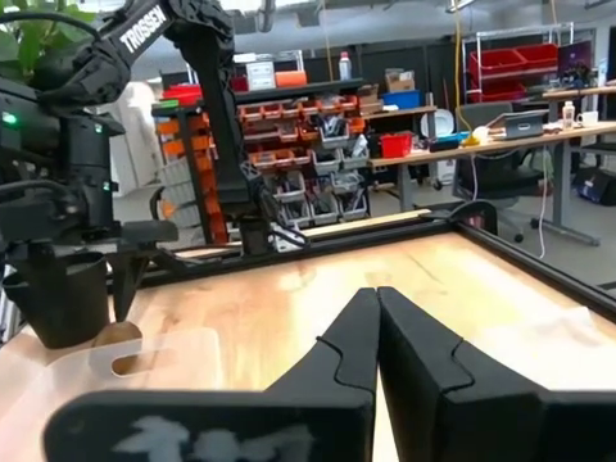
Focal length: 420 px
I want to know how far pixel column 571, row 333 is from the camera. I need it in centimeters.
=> Somewhere near 37.5cm.
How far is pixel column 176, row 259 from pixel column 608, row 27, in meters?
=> roughly 5.090m
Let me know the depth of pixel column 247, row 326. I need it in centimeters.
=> That's 52.5cm.
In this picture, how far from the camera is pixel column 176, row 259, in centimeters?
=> That's 71.6cm.
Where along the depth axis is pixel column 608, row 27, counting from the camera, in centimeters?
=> Approximately 397.6cm.
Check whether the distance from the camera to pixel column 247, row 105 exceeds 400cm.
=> no
